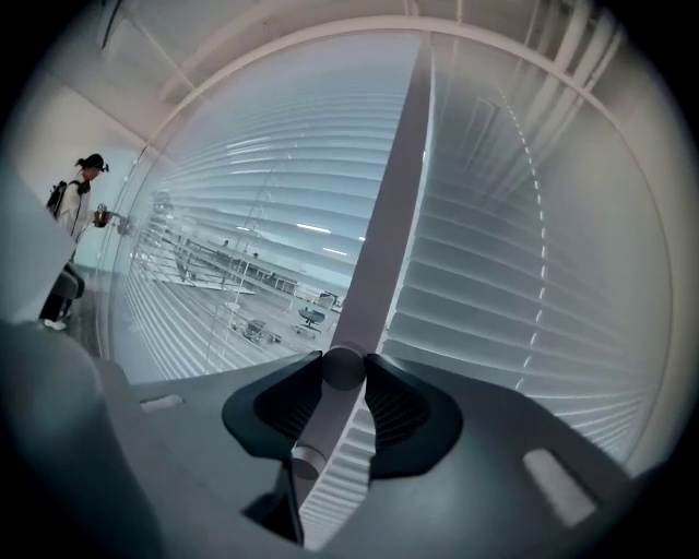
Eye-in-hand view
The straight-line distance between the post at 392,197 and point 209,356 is 305 mm.
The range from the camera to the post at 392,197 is 113 mm.
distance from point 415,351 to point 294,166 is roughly 272 mm
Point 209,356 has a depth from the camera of 186 mm.
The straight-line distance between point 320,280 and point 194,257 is 260 mm.
